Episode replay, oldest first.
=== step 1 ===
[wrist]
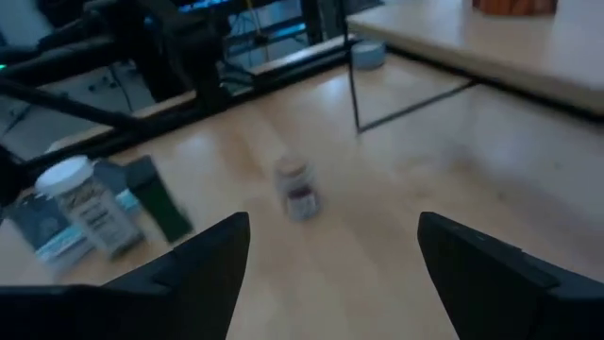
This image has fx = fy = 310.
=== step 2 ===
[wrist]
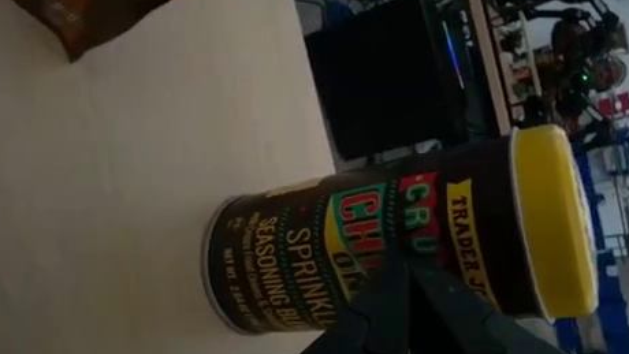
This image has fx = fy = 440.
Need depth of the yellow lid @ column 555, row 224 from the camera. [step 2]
roughly 91 mm
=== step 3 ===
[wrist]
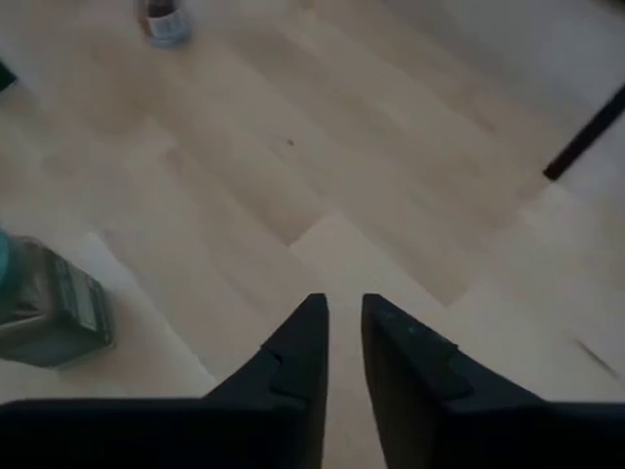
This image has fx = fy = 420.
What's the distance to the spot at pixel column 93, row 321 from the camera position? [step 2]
roughly 116 mm
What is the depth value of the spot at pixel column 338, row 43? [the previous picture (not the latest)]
roughly 1534 mm
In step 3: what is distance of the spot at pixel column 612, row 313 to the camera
roughly 266 mm
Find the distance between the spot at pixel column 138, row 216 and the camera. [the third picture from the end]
roughly 385 mm
